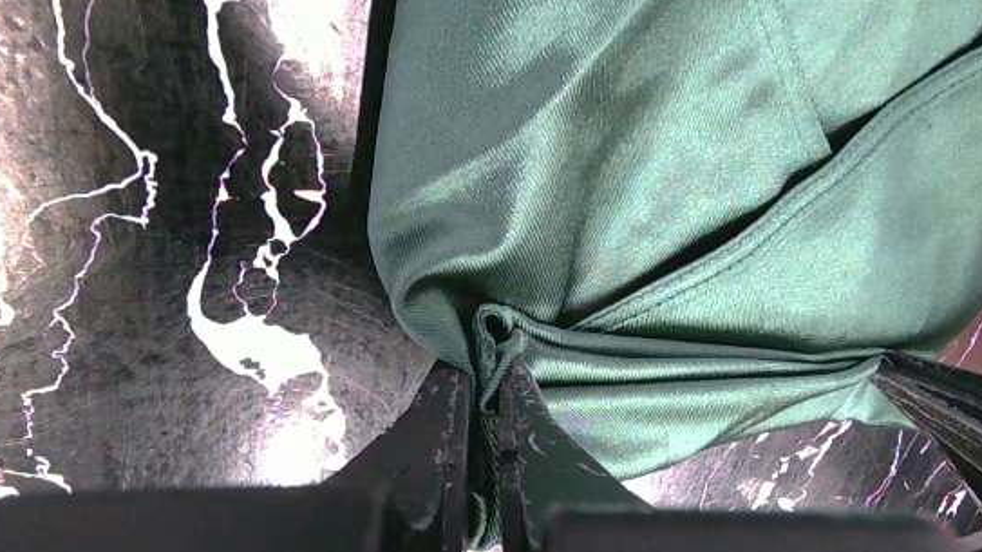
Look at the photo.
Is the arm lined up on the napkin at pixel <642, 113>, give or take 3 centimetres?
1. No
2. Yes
1
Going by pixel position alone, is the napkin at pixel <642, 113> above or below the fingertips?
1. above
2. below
1
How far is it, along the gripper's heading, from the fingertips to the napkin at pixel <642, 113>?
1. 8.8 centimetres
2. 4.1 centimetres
2
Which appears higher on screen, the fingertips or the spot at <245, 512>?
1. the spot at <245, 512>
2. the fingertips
2
